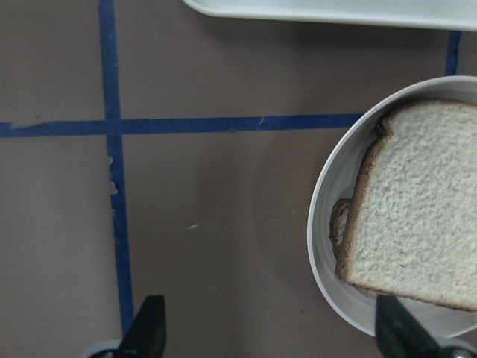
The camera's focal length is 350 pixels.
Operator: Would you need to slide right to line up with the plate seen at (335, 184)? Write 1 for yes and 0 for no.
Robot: 1
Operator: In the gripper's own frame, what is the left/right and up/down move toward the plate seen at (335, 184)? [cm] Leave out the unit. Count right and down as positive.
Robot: (5.3, -4.5)
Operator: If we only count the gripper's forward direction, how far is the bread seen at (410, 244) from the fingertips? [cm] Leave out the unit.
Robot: 7.5
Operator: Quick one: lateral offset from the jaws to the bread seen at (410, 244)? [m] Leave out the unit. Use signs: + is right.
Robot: 0.102
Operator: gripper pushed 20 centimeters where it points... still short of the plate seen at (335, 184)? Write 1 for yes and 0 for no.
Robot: 0
